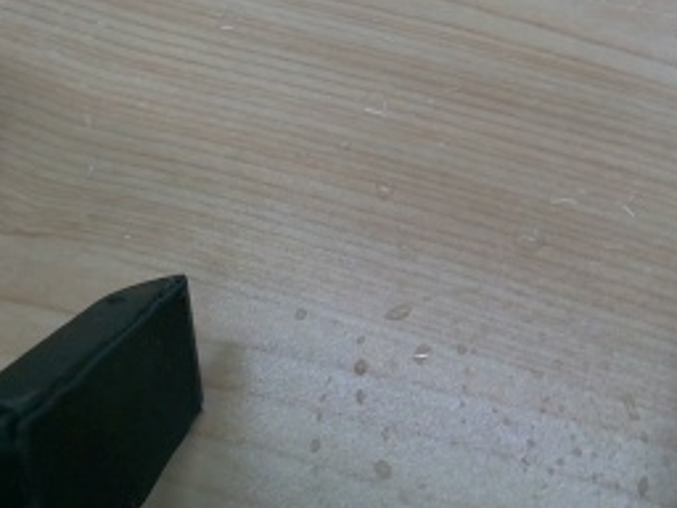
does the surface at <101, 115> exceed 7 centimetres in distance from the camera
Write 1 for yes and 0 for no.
1
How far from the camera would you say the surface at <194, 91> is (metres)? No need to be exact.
0.13 metres
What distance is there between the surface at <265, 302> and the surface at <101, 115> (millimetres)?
60 millimetres
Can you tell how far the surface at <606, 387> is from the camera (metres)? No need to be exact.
0.09 metres
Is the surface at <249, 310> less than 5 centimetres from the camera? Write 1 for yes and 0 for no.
0
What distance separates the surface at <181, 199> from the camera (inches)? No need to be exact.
5 inches
